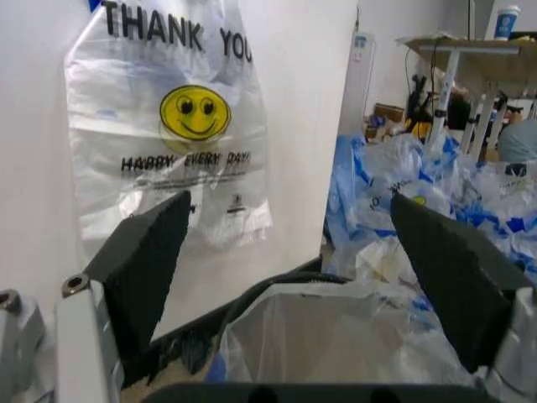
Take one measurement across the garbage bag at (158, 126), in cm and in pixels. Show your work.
True span ≈ 30.6 cm
Endpoints: (69, 132), (264, 120)
Span in the image = √((264 - 69)² + (132 - 120)²) = 195 px
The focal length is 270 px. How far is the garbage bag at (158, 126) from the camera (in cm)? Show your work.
Distance = focal length · true span / span in the image = 270 · 30.6 / 195 = 42.4 cm
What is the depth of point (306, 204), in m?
0.773
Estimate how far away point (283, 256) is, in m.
0.747
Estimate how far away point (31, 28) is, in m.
0.306
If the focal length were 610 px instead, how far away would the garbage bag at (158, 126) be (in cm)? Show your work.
Distance = focal length · true span / span in the image = 610 · 30.6 / 195 = 95.7 cm
